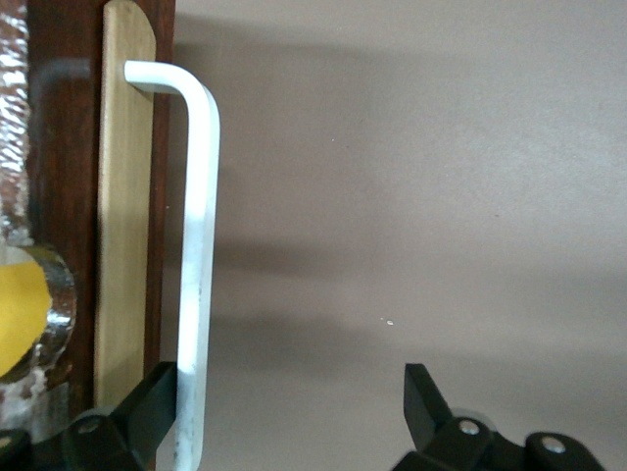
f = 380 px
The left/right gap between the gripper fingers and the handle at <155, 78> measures 4.8 centimeters to the left.
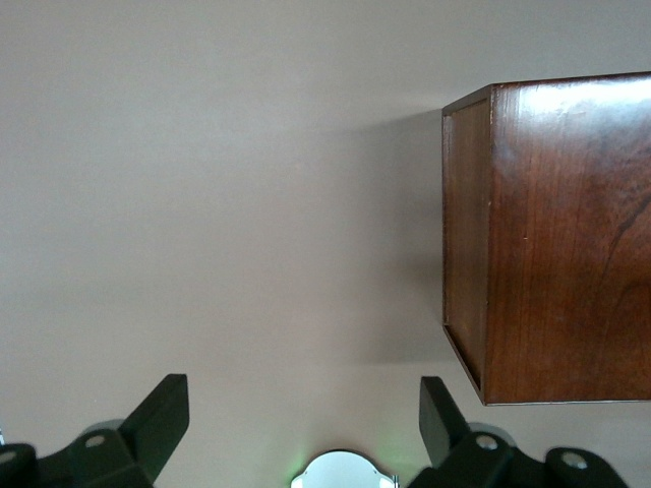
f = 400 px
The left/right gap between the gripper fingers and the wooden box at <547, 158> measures 22.2 centimeters to the right.
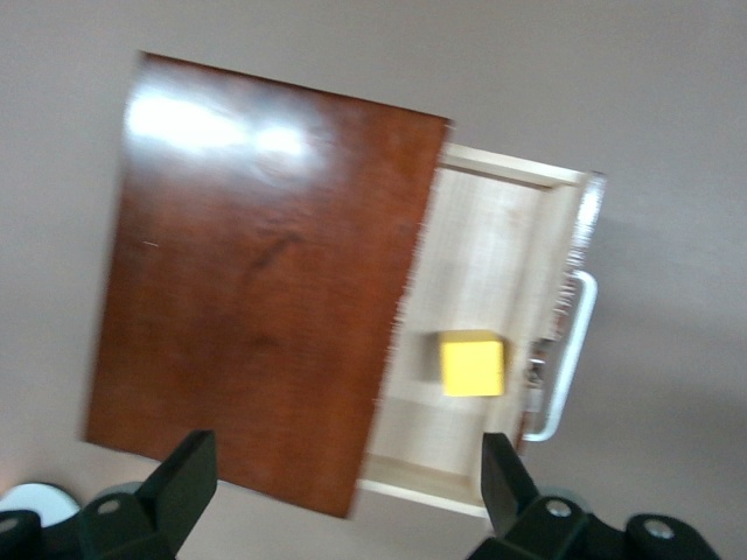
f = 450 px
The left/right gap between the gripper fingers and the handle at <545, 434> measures 16.7 centimeters to the right.
